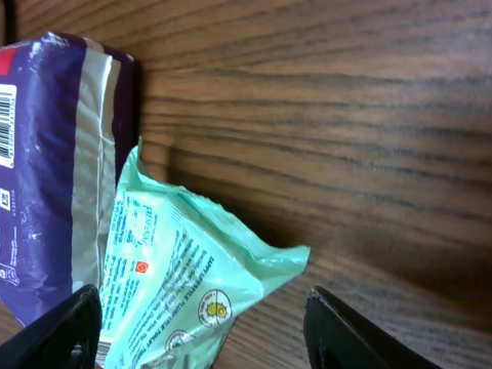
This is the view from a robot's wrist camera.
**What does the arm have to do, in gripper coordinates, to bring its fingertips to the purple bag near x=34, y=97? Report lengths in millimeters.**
Left by 63 millimeters / up by 48 millimeters / forward by 55 millimeters

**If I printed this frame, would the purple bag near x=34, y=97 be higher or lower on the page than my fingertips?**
Higher

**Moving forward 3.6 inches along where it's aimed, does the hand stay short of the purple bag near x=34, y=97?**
No

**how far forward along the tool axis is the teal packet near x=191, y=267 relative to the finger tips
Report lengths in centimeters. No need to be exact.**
2 centimeters

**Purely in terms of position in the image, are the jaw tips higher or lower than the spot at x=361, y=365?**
Higher

